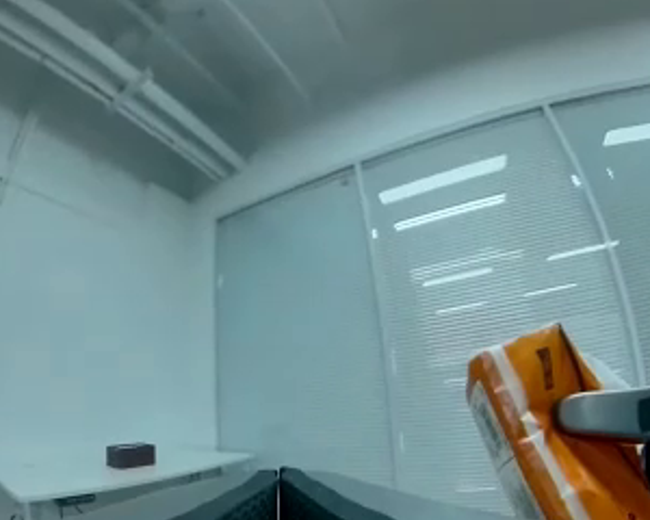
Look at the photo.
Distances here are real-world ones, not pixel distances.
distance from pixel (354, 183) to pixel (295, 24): 1.62 m
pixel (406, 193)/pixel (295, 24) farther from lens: pixel (295, 24)
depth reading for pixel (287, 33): 2.68 m
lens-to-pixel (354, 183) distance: 2.30 m
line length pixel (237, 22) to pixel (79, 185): 1.99 m
